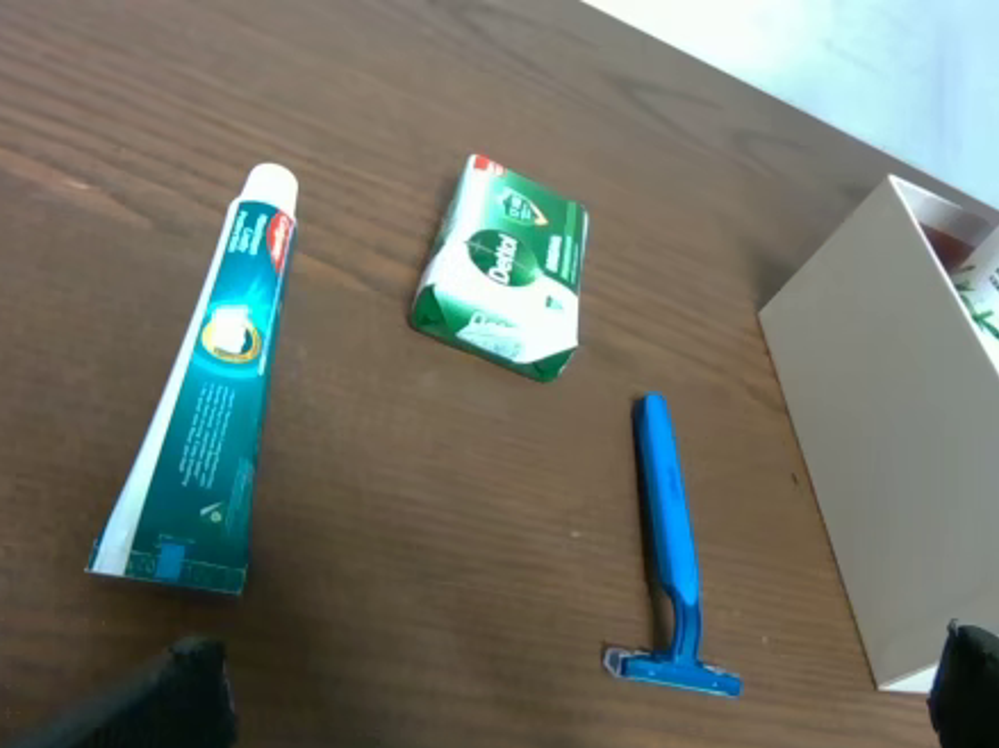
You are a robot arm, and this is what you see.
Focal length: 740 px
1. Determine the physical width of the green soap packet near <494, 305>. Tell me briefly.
About 5.4 centimeters, judging by the image.
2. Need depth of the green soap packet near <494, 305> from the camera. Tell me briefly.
25.3 centimeters or so.
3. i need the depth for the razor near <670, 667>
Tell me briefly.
Maybe 21.7 centimeters.
